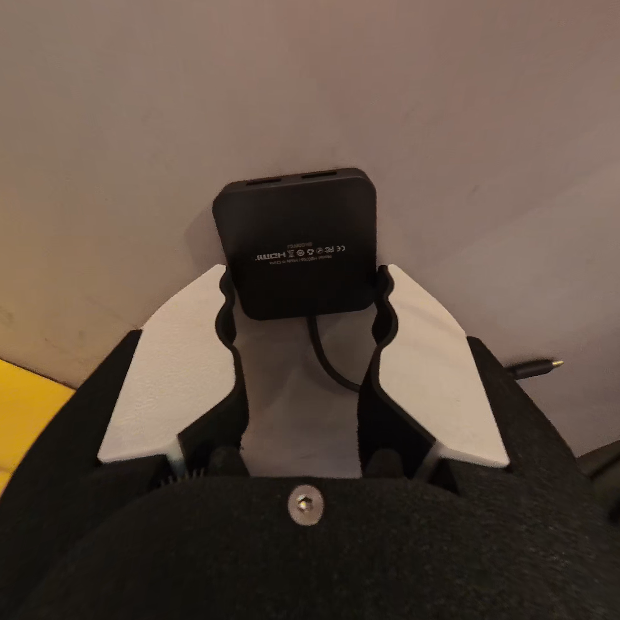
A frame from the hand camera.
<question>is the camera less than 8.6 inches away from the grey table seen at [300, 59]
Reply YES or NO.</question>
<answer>YES</answer>
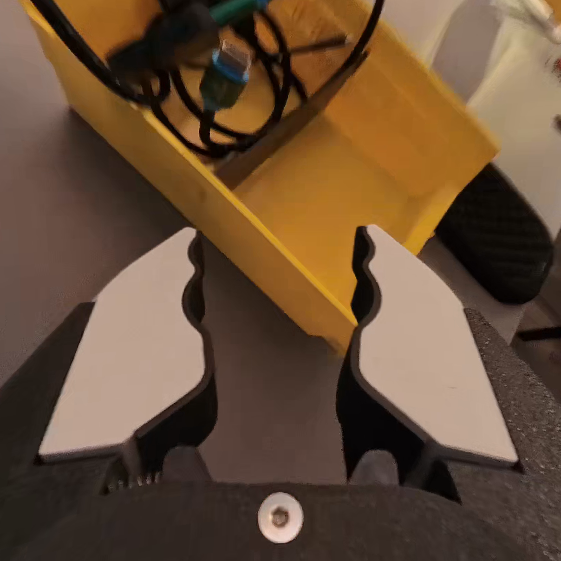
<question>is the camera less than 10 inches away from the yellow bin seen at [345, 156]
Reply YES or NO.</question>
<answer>NO</answer>
